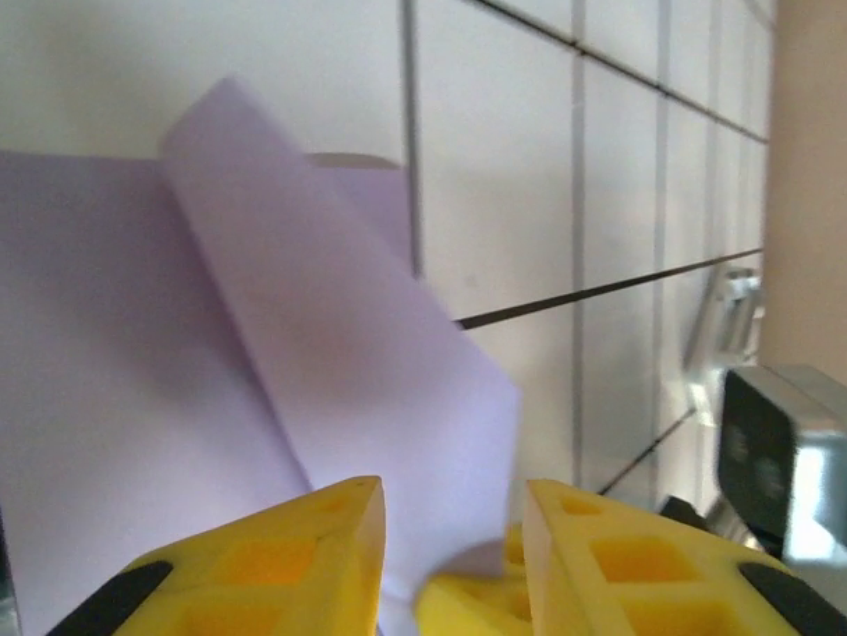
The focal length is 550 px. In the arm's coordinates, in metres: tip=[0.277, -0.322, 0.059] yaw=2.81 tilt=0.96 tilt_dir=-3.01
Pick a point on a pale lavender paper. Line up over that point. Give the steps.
Pale lavender paper: at (314, 308)
Spot straight below the gripper: (277, 445)
Gap right in the picture ≈ 0.009 m
Gap up in the picture ≈ 0.030 m
Picture right, in the arm's axes = (cos(yaw), sin(yaw)) = (cos(2.81), sin(2.81)) = (-0.946, 0.326)
Picture up, in the arm's axes = (-sin(yaw), cos(yaw)) = (-0.326, -0.946)
Move = gap right × picture right + gap up × picture up = 0.009 × (-0.946, 0.326) + 0.030 × (-0.326, -0.946) = (-0.018, -0.025) m
New position = tip + move = (0.277, -0.322) + (-0.018, -0.025) = (0.259, -0.347) m
Length of the move = √((-0.018)² + (-0.025)²) = 0.031 m
Lined up to begin with (within 0.02 m)? 0.031 ≥ 0.02, so no
